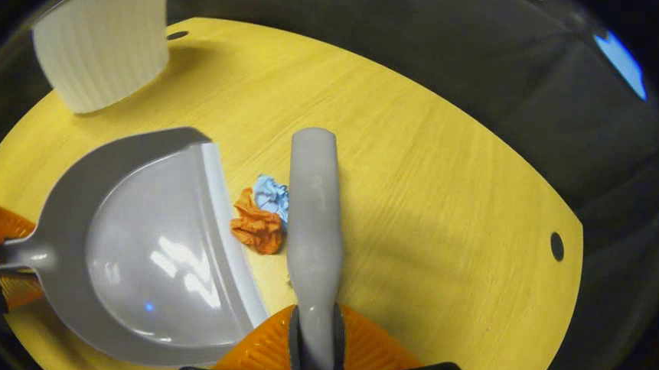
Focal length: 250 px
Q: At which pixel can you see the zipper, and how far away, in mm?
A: This photo doesn't show any zipper.
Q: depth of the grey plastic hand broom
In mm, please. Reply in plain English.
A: Roughly 129mm from the viewpoint.
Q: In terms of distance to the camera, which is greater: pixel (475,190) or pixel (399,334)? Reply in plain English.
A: I'd go with pixel (475,190).
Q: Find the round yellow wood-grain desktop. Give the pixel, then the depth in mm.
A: (437,178), 275mm
